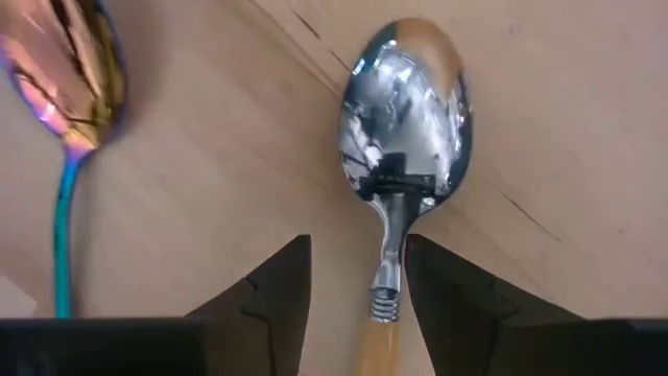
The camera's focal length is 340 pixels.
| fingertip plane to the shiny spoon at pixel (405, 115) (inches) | 0.3 |
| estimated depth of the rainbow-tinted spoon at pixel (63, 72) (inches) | 3.9 |
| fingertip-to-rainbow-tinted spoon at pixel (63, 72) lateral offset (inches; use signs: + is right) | -3.5 |
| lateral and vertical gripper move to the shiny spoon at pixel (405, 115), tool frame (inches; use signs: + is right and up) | 0.5, 1.6 |
